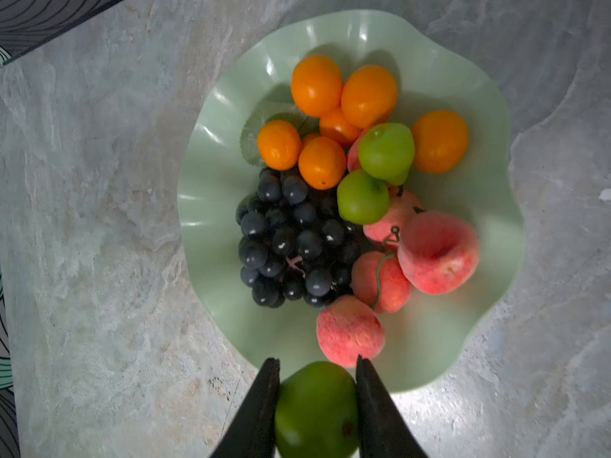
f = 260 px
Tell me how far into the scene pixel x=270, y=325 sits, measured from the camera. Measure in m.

The depth is 0.204 m.

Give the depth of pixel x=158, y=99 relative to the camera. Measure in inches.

Estimated at 11.8 in.

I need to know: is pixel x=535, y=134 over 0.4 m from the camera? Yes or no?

No.

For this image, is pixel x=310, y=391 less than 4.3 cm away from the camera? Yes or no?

No.

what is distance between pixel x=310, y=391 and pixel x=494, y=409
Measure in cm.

Estimated: 18.5 cm.

